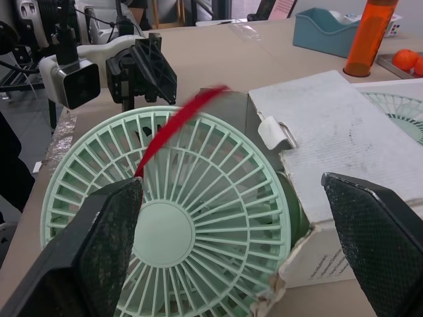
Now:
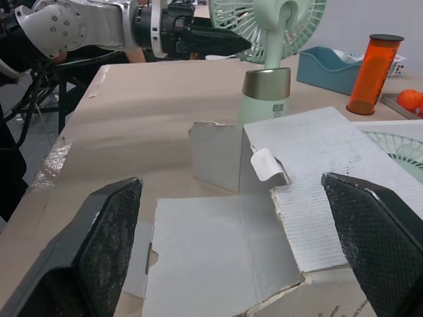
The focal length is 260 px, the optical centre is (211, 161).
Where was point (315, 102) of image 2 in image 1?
[312, 66]
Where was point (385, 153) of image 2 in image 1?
[385, 115]
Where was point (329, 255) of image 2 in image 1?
hidden
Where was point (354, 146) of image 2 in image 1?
[355, 109]
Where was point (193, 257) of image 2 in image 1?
hidden
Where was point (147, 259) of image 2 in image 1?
hidden
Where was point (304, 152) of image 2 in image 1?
[308, 117]
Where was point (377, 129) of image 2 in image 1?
[377, 89]
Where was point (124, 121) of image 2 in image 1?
hidden
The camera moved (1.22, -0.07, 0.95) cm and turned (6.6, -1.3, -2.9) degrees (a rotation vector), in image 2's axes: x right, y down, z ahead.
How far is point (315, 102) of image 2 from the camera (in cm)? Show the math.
In image 1: (312, 66)
Lens distortion: small
Without the rotation = (312, 66) rotated by (-6.6, 1.3, 2.9) degrees = (319, 103)
Parallax in x = 319 - 315 = 4 px, too small to triangulate
Depth by eye ≈ 48.8 cm
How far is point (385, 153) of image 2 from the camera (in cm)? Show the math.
In image 1: (385, 115)
Lens distortion: small
Without the rotation = (385, 115) rotated by (-6.6, 1.3, 2.9) degrees = (393, 154)
Parallax in x = 393 - 385 = 8 px, too small to triangulate
Depth by eye ≈ 18.5 cm
